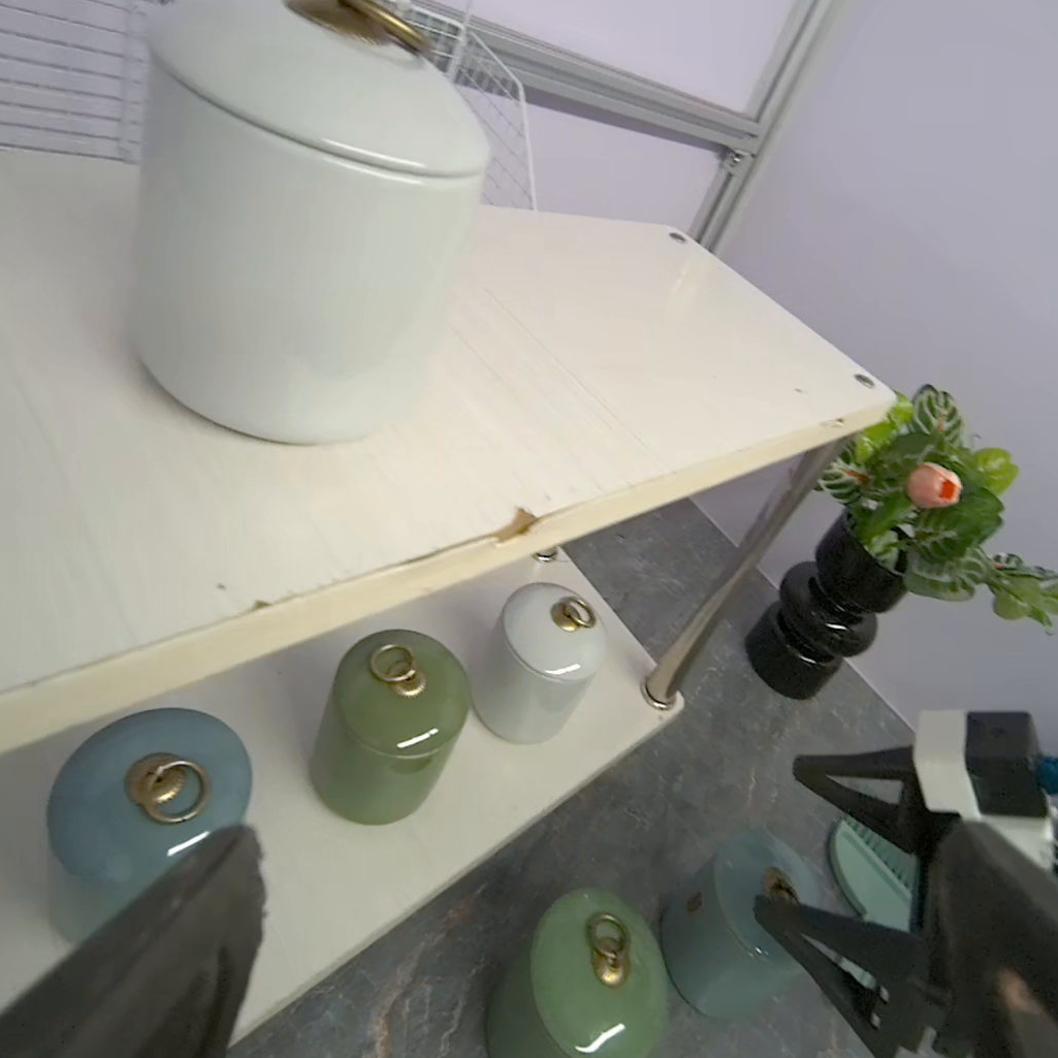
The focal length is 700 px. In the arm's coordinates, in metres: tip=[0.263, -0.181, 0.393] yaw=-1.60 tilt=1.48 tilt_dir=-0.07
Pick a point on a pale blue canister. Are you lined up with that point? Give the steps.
Pale blue canister: at (154, 780)
Going straight down, the gripper lands at: (510, 974)
Offset right in the image ≈ -0.105 m
Offset up in the image ≈ 0.124 m
Image right, in the arm's axes = (cos(yaw), sin(yaw)) = (cos(-1.60), sin(-1.60)) = (-0.029, -1.000)
Image up, in the arm's axes = (-sin(yaw), cos(yaw)) = (1.000, -0.029)
Move = offset right · image right + offset up · image up = -0.105 · (-0.029, -1.000) + 0.124 · (1.000, -0.029) = (0.127, 0.101) m
New position = tip + move = (0.263, -0.181) + (0.127, 0.101) = (0.390, -0.080) m
Distance to move = √(0.127² + 0.101²) = 0.162 m
Lined up (within 0.02 m)? 0.162 ≥ 0.02, so no
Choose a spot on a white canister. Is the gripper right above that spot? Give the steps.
White canister: at (312, 139)
Going straight down, the gripper lands at: (510, 974)
Offset right in the image ≈ -0.076 m
Offset up in the image ≈ 0.092 m
Image right, in the arm's axes = (cos(yaw), sin(yaw)) = (cos(-1.60), sin(-1.60)) = (-0.029, -1.000)
Image up, in the arm's axes = (-sin(yaw), cos(yaw)) = (1.000, -0.029)
Move = offset right · image right + offset up · image up = -0.076 · (-0.029, -1.000) + 0.092 · (1.000, -0.029) = (0.094, 0.073) m
New position = tip + move = (0.263, -0.181) + (0.094, 0.073) = (0.357, -0.108) m
Distance to move = √(0.094² + 0.073²) = 0.119 m
Lined up (within 0.02 m)? 0.119 ≥ 0.02, so no
